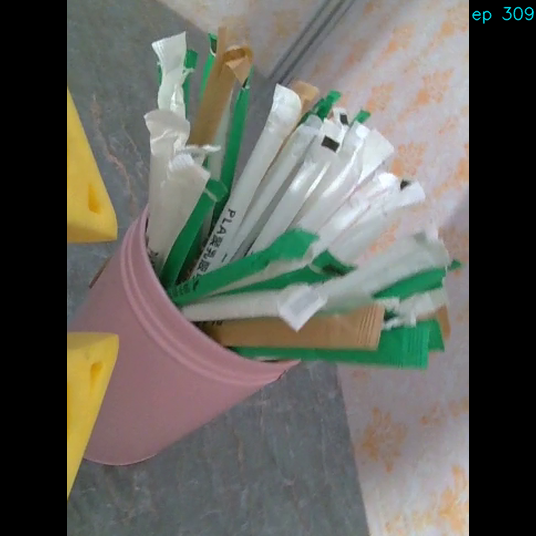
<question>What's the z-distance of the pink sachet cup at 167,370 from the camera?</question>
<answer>18.9 cm.</answer>
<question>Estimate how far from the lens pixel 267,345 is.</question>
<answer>About 15.8 cm from the camera.</answer>
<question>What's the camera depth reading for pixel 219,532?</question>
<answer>It's 28.8 cm away.</answer>
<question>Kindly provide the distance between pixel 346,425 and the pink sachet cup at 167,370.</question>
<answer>Close to 29.3 cm.</answer>
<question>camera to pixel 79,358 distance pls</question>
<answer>7.2 cm, roughly.</answer>
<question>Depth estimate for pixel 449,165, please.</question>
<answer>About 45.8 cm.</answer>
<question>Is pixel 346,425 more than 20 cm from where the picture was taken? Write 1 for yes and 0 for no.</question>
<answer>1</answer>
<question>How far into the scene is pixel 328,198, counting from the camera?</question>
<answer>Depth: 22.2 cm.</answer>
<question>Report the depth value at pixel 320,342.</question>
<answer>About 14.0 cm from the camera.</answer>
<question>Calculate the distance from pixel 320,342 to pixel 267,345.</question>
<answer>Looks like 2.5 cm.</answer>
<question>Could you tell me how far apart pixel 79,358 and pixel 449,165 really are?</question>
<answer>46.2 cm or so.</answer>
